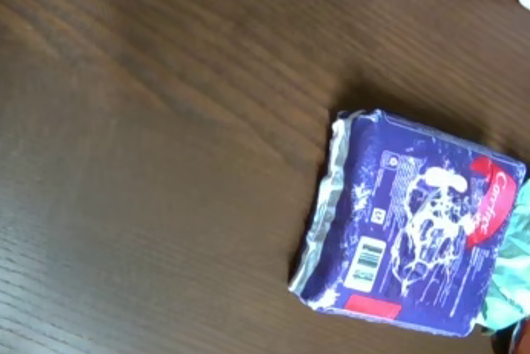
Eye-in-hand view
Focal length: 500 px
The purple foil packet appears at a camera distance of 0.302 m.
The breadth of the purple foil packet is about 0.121 m.
